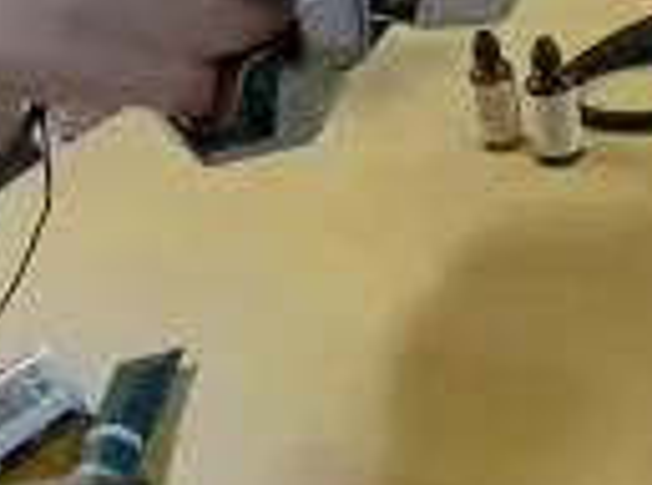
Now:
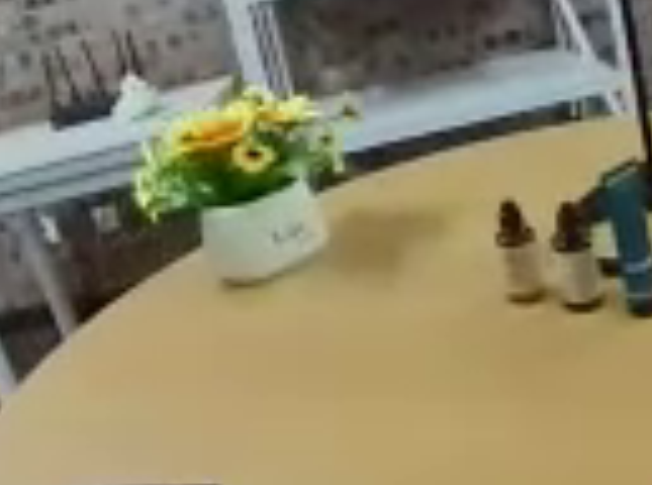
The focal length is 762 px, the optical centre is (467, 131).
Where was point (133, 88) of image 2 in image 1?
out of view
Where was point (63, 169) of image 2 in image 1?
out of view
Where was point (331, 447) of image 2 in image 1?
[241, 284]
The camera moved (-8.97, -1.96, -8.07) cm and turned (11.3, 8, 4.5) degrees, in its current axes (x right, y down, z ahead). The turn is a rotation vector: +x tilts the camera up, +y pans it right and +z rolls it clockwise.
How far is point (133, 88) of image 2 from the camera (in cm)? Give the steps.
Match in image 1: out of view, so can't triangulate
Estimated depth ≈ 189.9 cm
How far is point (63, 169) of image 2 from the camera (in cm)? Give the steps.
Match in image 1: out of view, so can't triangulate
Estimated depth ≈ 175.2 cm
